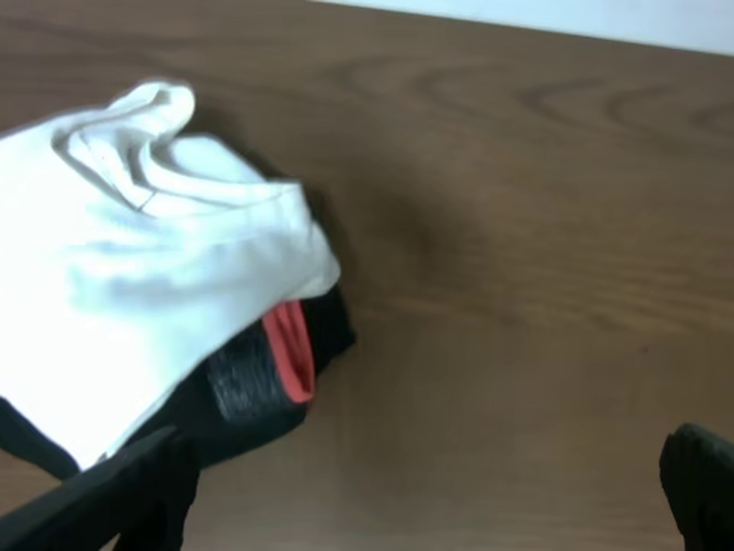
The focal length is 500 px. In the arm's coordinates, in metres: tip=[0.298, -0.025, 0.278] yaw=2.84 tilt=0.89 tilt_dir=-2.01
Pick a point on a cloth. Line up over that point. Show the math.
Cloth: at (127, 245)
Going straight down, the gripper lands at: (363, 484)
Error right in the picture ≈ -0.135 m
Error up in the picture ≈ 0.110 m
Picture right, in the arm's axes = (cos(yaw), sin(yaw)) = (cos(2.84), sin(2.84)) = (-0.955, 0.297)
Picture up, in the arm's axes = (-sin(yaw), cos(yaw)) = (-0.297, -0.955)
Move = error right × picture right + error up × picture up = -0.135 × (-0.955, 0.297) + 0.110 × (-0.297, -0.955) = (0.096, -0.145) m
Target = tip + move = (0.298, -0.025) + (0.096, -0.145) = (0.394, -0.170) m
Distance to move = √(0.096² + (-0.145)²) = 0.174 m
Lined up before the move (within 0.02 m)? 0.174 ≥ 0.02, so no
